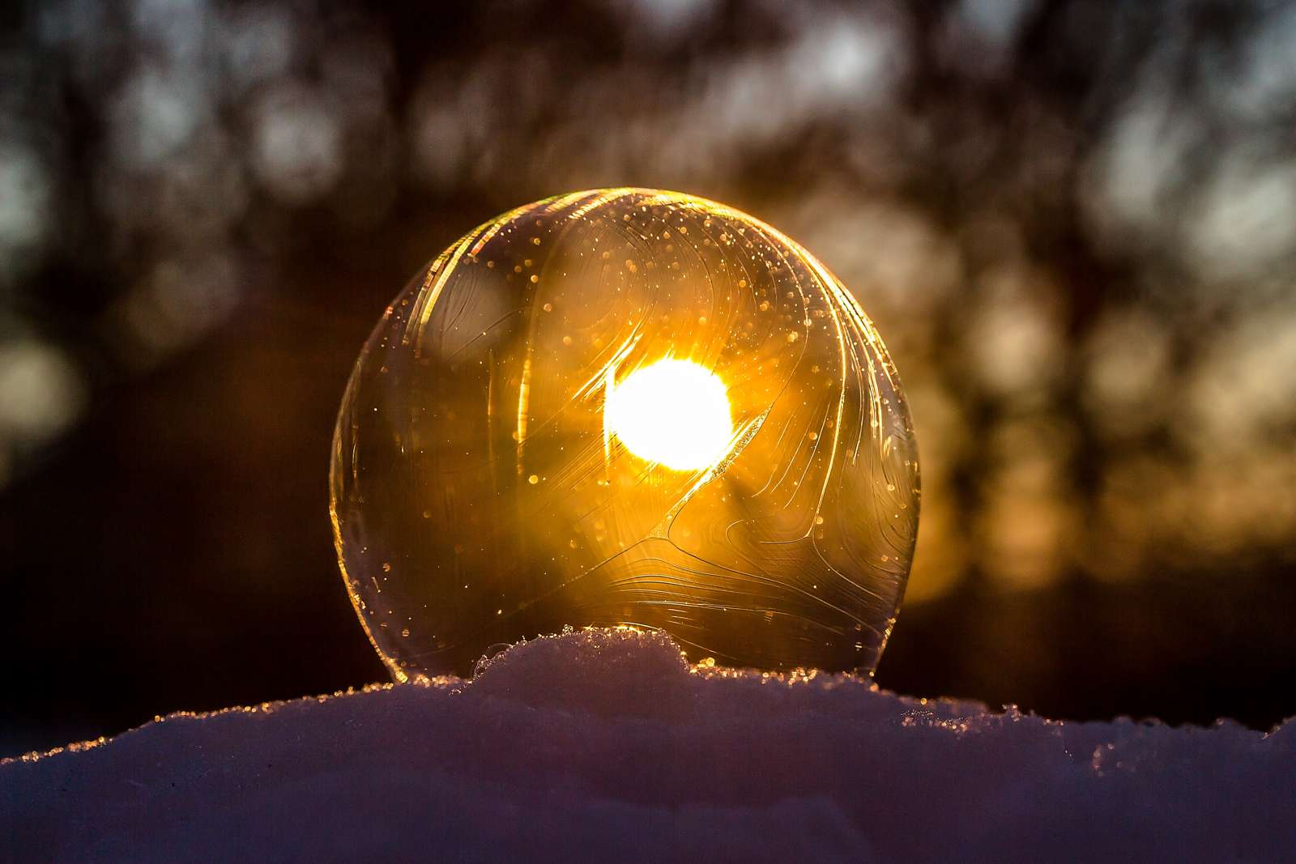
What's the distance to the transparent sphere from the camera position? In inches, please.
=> approximately 7.1 inches
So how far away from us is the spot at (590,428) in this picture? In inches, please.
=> approximately 7.1 inches
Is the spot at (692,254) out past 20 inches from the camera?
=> no
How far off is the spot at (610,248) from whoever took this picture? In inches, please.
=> approximately 7.3 inches
